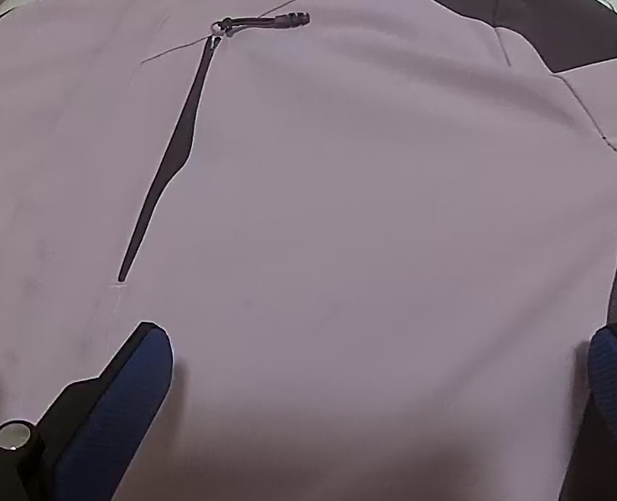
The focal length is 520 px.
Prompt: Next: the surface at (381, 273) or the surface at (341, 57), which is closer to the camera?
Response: That would be the surface at (381, 273).

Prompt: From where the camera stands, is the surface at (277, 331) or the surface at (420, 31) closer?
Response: The surface at (277, 331) is in front.

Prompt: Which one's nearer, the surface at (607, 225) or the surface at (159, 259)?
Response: The surface at (607, 225) is in front.

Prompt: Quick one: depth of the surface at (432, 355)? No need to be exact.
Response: Maybe 6 inches.

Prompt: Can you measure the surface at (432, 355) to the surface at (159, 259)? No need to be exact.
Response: 4 inches or so.

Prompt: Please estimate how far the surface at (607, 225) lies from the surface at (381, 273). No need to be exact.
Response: About 3 inches.

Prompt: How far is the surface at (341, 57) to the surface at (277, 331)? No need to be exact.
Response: It's about 6 inches.

